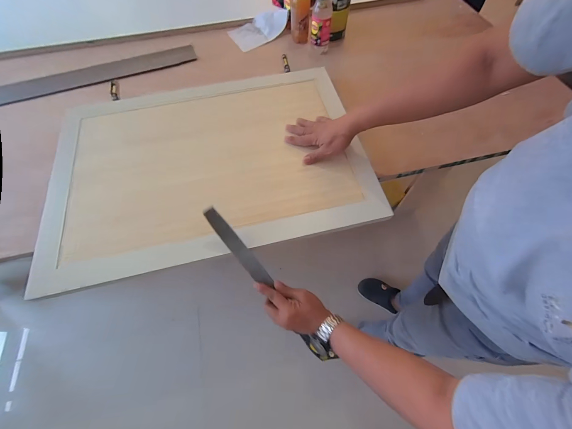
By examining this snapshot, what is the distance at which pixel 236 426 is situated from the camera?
102.0cm

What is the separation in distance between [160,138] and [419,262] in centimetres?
115.2

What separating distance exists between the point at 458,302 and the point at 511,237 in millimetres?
254

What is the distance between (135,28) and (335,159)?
4.363 ft

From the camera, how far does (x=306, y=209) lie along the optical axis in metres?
0.489

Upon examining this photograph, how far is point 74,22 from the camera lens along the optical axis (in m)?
1.094

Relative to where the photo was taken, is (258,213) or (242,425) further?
(242,425)

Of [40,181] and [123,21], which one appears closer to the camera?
[40,181]

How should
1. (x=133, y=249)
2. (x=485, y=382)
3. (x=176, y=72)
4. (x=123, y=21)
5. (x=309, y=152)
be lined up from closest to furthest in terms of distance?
(x=485, y=382), (x=133, y=249), (x=309, y=152), (x=176, y=72), (x=123, y=21)

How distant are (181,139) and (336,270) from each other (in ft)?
3.033

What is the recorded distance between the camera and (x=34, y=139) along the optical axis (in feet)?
2.018

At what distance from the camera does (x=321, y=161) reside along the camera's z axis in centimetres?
53.7

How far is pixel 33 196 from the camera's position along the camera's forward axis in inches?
21.37

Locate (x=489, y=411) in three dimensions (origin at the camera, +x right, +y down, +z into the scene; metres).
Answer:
(0.193, 0.187, 0.232)

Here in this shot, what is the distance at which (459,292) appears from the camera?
1.511 feet

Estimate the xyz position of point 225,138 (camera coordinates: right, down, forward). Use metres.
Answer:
(-0.143, -0.180, 0.580)

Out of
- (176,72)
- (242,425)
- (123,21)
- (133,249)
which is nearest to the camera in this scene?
(133,249)

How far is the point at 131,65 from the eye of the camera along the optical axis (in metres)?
0.717

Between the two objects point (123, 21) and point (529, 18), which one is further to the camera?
point (123, 21)

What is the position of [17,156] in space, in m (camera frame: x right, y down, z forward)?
(-0.649, -0.140, 0.592)

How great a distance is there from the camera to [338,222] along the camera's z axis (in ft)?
1.576

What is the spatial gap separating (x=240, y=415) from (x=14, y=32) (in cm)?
190.2

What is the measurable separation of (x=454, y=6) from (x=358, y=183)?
84.8 cm
